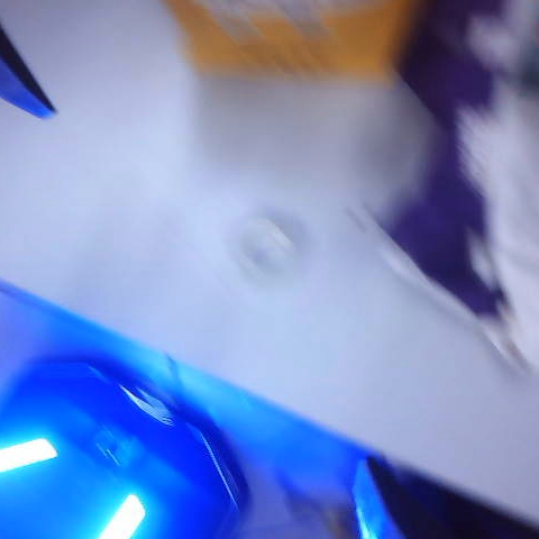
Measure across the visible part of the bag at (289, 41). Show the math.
Actual span ≈ 15.3 cm
Opposite edges: (185, 41), (408, 41)
Span in the image = 408 - 185 = 223 px
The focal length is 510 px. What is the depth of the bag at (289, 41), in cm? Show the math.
Distance = focal length · actual span / span in the image = 510 · 15.3 / 223 = 35.0 cm
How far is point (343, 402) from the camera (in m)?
0.355
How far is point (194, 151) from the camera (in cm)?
39.1
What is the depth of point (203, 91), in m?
0.396
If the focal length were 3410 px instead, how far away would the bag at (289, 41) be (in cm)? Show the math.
Distance = focal length · actual span / span in the image = 3410 · 15.3 / 223 = 234.0 cm
